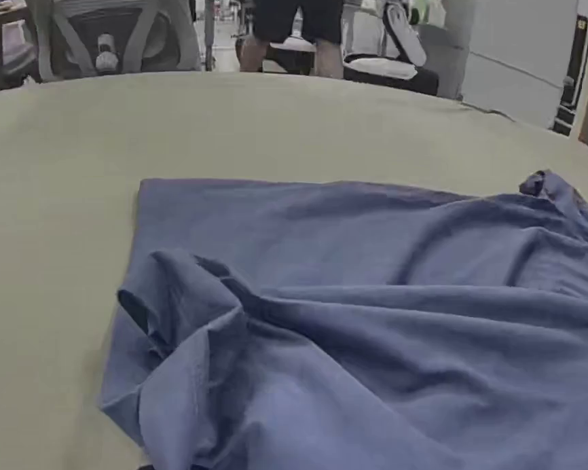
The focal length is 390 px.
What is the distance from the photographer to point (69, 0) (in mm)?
749

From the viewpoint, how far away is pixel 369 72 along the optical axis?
2.671 m

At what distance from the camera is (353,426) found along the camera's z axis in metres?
0.154

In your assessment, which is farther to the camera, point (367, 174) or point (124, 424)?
point (367, 174)

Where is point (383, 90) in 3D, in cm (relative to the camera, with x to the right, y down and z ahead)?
(22.5, -33.8, 88.7)

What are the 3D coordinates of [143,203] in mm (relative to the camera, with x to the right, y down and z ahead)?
(-123, -29, 306)

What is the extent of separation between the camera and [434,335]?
0.684 ft

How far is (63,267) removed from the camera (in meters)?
0.231

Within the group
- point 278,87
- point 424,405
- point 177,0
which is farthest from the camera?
point 177,0

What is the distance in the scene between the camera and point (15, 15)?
0.959 metres

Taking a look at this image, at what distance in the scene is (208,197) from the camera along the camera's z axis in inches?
12.60

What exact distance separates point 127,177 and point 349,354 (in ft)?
0.905

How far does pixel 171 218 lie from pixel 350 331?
0.169 meters

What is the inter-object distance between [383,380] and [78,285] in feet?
0.635

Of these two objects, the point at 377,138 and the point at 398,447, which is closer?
the point at 398,447

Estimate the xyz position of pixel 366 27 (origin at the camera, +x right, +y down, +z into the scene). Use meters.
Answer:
(0.751, -1.845, 3.232)

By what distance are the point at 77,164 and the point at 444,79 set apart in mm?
3398

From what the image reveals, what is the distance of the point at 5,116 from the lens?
1.821 ft

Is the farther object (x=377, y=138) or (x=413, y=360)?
(x=377, y=138)

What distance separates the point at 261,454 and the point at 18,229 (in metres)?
0.268

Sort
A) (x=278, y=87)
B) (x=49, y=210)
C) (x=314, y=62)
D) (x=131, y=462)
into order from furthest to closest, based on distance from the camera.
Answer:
1. (x=314, y=62)
2. (x=278, y=87)
3. (x=49, y=210)
4. (x=131, y=462)

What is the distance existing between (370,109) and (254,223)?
494mm

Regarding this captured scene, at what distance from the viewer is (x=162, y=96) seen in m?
0.633
